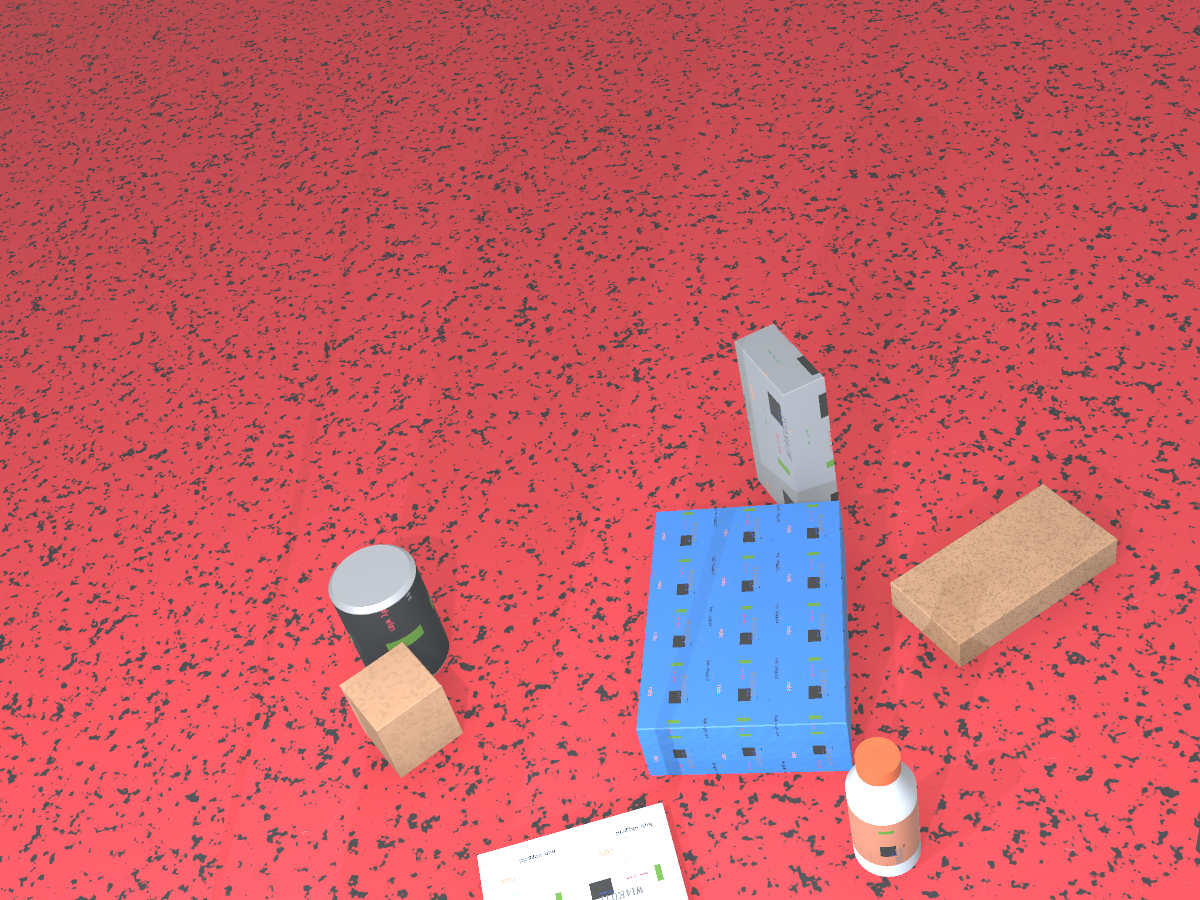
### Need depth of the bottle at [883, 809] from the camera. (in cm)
94.0 cm

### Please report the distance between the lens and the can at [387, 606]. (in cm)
112.8 cm

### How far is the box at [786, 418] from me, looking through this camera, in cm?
113.8 cm

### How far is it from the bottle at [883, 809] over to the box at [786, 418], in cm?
33.3 cm

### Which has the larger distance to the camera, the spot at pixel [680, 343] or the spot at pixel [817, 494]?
the spot at pixel [680, 343]

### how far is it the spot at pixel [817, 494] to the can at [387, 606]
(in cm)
37.5 cm

